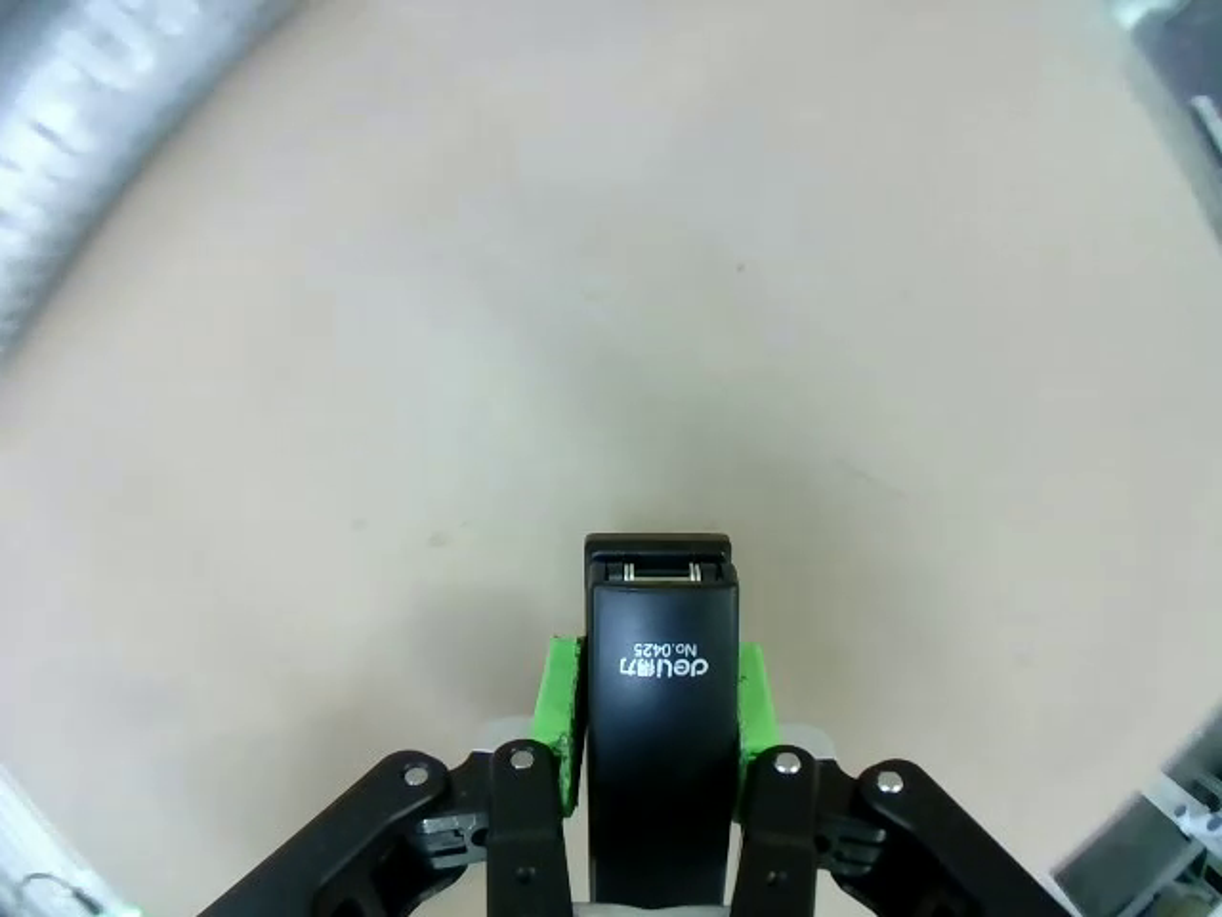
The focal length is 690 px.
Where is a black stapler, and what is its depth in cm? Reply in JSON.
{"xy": [661, 736], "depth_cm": 11.6}
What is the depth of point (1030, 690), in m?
0.23
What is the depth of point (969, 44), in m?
0.19
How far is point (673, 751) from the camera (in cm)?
11.5
